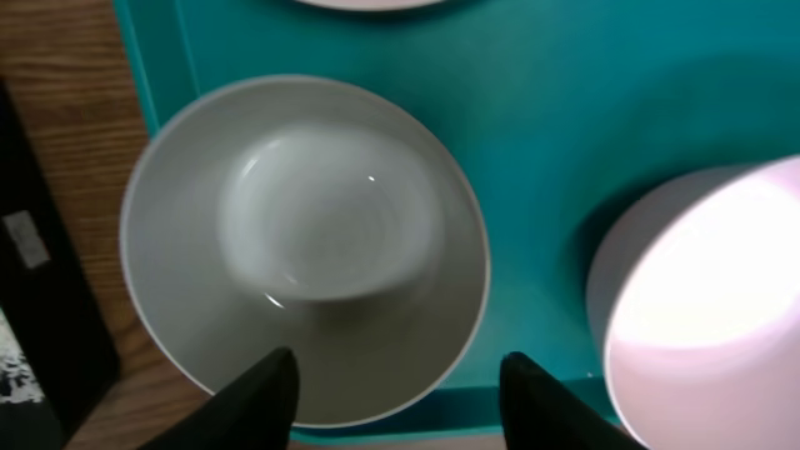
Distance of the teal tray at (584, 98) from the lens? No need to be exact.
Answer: I'd estimate 159 millimetres.
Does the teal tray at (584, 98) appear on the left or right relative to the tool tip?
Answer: Hmm, right.
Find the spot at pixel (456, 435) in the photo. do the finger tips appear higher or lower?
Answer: In the photo, the finger tips appear higher than the spot at pixel (456, 435).
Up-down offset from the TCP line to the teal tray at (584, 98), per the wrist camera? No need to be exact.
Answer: Shift 47 millimetres up to line up.
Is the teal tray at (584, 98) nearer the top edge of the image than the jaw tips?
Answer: Yes.
